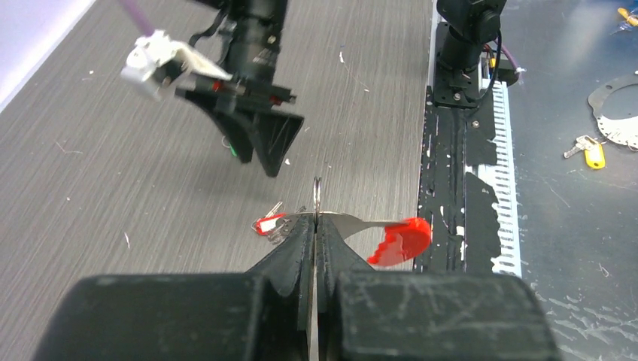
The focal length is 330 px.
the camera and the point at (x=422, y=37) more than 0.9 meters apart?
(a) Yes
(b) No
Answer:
b
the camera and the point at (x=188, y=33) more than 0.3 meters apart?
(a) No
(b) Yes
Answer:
b
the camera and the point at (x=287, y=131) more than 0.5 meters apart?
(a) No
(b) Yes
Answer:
a
